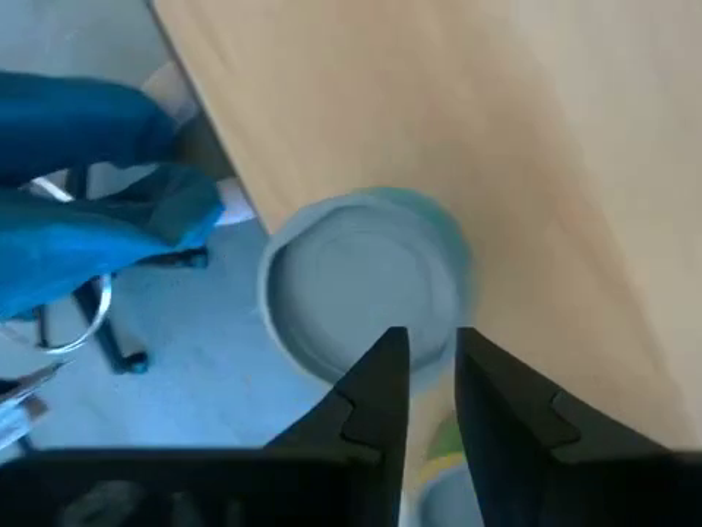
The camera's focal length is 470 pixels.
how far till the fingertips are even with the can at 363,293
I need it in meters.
About 0.029 meters
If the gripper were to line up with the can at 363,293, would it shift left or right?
Left
